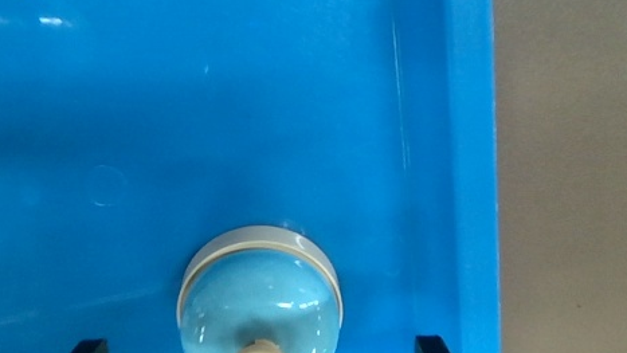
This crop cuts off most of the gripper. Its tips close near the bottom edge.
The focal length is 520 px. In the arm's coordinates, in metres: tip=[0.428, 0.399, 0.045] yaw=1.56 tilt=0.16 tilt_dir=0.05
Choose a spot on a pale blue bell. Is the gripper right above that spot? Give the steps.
Pale blue bell: at (259, 314)
Going straight down, the gripper lands at: (262, 330)
Gap right in the picture ≈ -0.001 m
Gap up in the picture ≈ 0.004 m
Picture right, in the arm's axes = (cos(yaw), sin(yaw)) = (cos(1.56), sin(1.56)) = (0.011, 1.000)
Picture up, in the arm's axes = (-sin(yaw), cos(yaw)) = (-1.000, 0.011)
Move = gap right × picture right + gap up × picture up = -0.001 × (0.011, 1.000) + 0.004 × (-1.000, 0.011) = (-0.004, -0.001) m
New position = tip + move = (0.428, 0.399) + (-0.004, -0.001) = (0.424, 0.398) m
Distance to move = √((-0.004)² + (-0.001)²) = 0.004 m
Lined up (within 0.02 m)? 0.004 < 0.02, so yes
